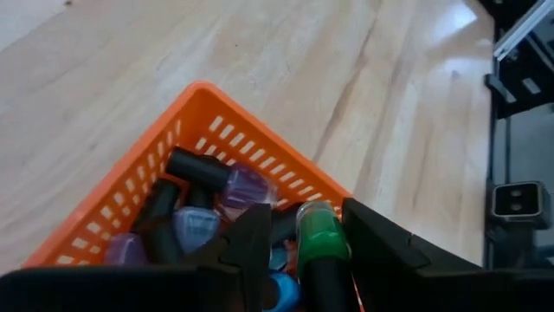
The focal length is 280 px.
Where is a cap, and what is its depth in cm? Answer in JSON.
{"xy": [196, 168], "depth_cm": 14.3}
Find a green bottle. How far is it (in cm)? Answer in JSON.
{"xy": [320, 235], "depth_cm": 8.4}
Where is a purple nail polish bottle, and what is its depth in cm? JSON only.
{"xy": [125, 254], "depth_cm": 12.3}
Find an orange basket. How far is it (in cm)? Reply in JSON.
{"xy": [204, 125], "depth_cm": 14.3}
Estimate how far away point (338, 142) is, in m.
0.243
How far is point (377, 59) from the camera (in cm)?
30.6
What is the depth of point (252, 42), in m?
0.227
